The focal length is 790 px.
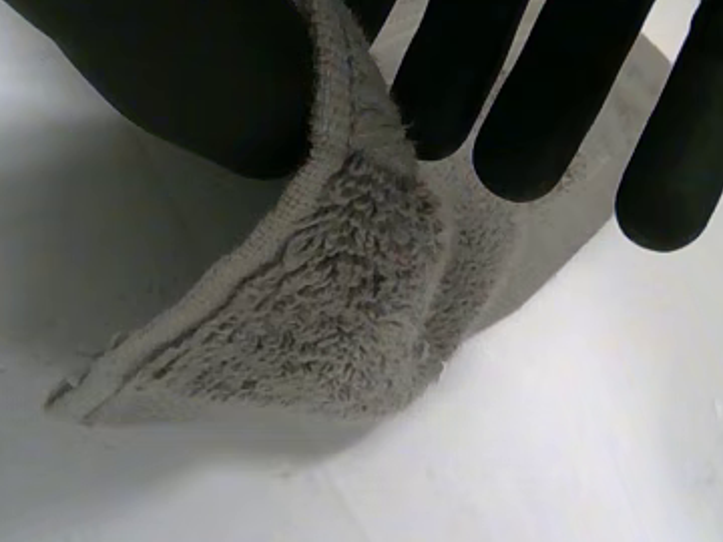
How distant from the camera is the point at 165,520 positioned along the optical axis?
0.148 meters

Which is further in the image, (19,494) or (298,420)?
(298,420)

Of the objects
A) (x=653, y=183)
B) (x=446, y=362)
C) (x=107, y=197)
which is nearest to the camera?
(x=653, y=183)

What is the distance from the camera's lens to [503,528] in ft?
0.656

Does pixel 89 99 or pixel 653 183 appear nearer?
pixel 653 183

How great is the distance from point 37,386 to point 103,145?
0.057 metres

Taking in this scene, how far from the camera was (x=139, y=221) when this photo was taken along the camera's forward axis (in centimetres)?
17.3

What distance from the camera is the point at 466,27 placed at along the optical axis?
13.2 cm

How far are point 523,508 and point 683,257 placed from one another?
7.11 inches

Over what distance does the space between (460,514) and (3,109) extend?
0.449 feet

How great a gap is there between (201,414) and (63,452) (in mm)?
28

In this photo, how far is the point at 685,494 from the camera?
0.846 ft

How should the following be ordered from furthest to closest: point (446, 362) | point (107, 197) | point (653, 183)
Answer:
point (446, 362)
point (107, 197)
point (653, 183)

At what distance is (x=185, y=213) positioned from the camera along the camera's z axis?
18.1 centimetres

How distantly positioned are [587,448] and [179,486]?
13.3 centimetres

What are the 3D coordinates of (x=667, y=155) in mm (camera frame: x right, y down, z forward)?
(46, -17, 114)

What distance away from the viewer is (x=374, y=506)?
17.8 cm

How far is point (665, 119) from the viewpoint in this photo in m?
0.115

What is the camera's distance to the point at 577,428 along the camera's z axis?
0.237m

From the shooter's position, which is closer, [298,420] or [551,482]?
[298,420]

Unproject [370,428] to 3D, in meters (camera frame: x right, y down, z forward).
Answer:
(0.002, 0.036, 0.187)

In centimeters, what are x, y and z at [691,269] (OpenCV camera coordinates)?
(14.6, 0.0, 34.1)

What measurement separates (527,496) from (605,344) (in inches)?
3.06
